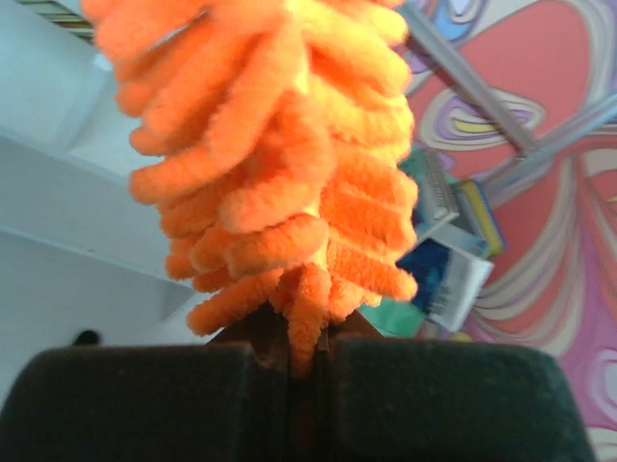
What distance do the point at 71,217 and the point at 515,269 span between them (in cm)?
75.0

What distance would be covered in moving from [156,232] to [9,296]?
0.581 feet

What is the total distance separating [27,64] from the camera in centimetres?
30.8

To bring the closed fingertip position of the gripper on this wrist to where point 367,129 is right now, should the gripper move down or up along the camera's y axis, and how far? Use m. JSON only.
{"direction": "up", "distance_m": 0.044}

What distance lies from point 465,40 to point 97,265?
689mm

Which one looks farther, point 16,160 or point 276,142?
point 16,160

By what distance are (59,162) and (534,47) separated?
754 mm

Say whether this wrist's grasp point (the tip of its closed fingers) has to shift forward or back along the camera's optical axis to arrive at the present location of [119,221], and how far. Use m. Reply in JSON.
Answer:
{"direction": "forward", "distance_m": 0.279}

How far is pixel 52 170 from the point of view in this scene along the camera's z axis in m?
0.408

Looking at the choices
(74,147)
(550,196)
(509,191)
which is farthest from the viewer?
(509,191)

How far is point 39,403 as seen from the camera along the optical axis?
0.104 ft

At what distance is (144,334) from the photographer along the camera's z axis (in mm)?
505

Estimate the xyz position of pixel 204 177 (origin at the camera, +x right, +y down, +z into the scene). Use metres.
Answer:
(-0.024, -0.012, 0.086)

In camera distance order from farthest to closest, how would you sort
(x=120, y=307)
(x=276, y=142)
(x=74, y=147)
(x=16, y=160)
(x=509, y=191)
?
1. (x=509, y=191)
2. (x=120, y=307)
3. (x=16, y=160)
4. (x=74, y=147)
5. (x=276, y=142)

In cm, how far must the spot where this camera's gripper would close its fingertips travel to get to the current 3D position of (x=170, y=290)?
46.0

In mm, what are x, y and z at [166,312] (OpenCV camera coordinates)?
(-202, 116, 537)

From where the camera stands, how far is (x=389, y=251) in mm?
96

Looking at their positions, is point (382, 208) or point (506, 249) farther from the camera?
point (506, 249)

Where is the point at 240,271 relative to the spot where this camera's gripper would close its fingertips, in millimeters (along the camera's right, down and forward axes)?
(-14, -8, -62)

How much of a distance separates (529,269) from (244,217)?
2.551ft

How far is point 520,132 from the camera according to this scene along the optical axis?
74.5 cm

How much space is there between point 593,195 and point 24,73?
839 millimetres

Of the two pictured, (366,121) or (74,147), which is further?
(74,147)

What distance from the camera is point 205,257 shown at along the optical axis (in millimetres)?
95

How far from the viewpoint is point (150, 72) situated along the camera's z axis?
0.088m

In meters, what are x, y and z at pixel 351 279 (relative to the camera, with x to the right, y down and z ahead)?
(0.011, 0.013, 0.097)

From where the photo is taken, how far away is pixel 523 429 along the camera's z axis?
0.029m
